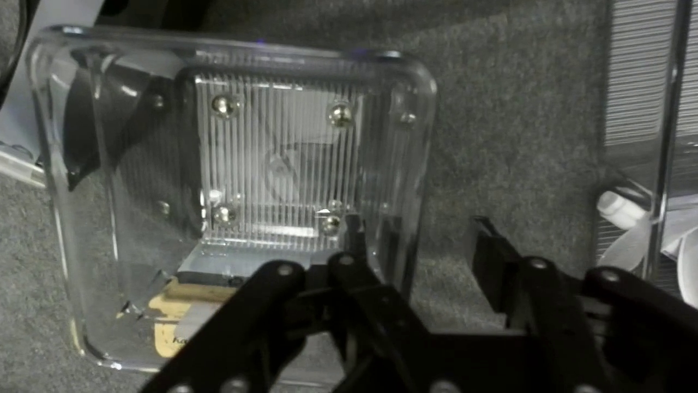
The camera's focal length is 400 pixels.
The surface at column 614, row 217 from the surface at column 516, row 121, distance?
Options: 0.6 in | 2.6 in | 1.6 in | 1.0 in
2.6 in
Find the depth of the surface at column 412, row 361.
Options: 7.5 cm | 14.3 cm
7.5 cm
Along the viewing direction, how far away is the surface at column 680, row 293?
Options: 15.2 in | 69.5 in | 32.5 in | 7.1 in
7.1 in
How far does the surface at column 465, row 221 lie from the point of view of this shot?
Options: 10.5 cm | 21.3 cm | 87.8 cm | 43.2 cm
21.3 cm
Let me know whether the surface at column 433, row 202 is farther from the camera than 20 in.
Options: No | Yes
No
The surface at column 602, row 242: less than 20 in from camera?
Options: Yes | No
Yes
